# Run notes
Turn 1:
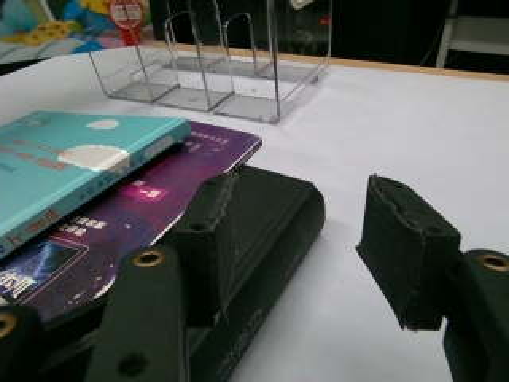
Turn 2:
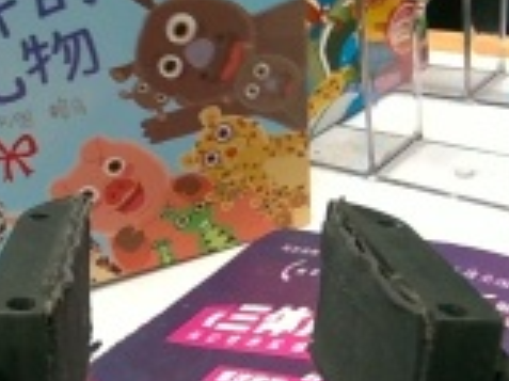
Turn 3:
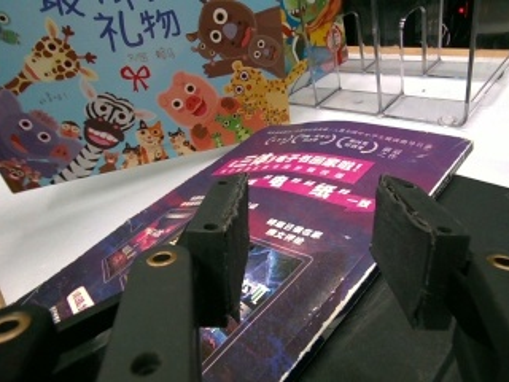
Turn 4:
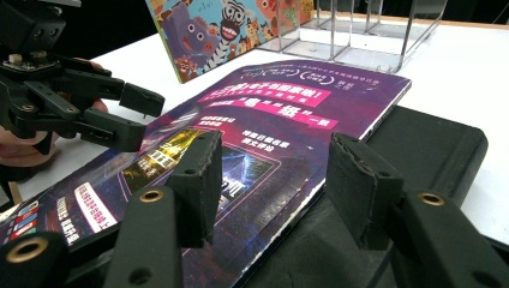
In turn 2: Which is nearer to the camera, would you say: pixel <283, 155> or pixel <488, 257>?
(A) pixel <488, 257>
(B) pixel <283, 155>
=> (A)
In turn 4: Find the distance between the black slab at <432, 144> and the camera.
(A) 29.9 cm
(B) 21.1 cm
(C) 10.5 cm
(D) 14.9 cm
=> (D)
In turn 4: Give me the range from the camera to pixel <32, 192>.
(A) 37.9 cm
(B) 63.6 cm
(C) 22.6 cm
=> (C)
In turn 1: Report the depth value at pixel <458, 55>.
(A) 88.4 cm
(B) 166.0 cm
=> (B)
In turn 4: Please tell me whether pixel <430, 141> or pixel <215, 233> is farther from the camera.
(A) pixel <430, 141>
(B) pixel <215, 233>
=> (A)
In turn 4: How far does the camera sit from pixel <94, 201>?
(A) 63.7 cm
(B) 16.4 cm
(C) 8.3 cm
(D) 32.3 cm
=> (B)
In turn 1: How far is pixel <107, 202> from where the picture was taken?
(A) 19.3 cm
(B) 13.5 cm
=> (A)
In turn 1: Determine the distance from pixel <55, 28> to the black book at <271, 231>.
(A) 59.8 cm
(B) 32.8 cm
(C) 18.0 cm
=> (B)
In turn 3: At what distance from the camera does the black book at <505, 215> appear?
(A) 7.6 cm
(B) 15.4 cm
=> (B)
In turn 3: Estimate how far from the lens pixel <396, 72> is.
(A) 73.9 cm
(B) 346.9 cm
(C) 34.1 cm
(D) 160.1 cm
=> (C)
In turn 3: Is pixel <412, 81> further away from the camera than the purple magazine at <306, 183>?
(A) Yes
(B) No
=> (A)
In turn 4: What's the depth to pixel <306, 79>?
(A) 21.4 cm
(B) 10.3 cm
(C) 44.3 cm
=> (A)
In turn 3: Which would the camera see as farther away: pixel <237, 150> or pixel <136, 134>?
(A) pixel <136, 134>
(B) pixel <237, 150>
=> (A)
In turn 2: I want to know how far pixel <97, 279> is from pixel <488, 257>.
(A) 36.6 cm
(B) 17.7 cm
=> (B)
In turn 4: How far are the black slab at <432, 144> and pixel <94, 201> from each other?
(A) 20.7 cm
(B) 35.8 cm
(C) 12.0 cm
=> (A)
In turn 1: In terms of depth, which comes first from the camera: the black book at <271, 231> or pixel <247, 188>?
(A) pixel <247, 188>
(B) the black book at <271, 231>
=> (B)
